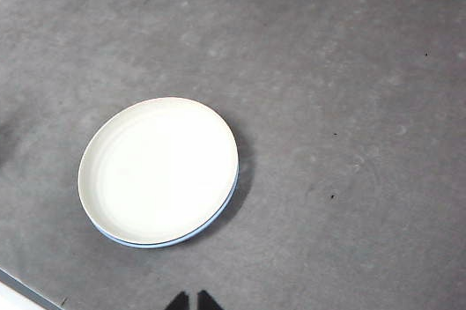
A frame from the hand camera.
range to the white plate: 51 cm
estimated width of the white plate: 20 cm
